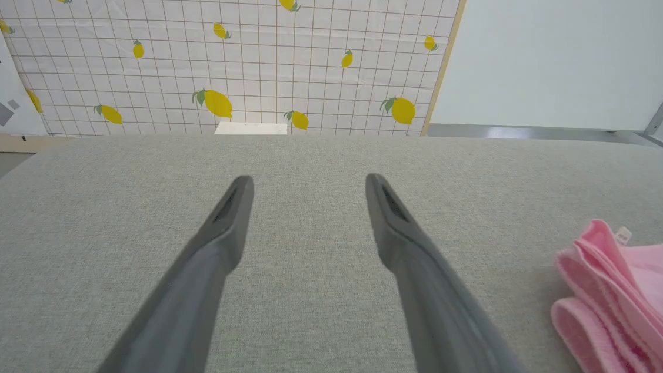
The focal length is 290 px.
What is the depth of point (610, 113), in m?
1.159
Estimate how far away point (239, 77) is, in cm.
84.4
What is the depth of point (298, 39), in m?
0.791
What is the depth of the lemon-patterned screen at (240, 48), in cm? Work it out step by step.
Actual size ~ 123.9 cm
Endpoints: (9, 48), (446, 48)
Apparent size = 446 - 9 = 437 px
Depth = focal length * actual size / apparent size = 290 * 123.9 / 437 = 82.2 cm
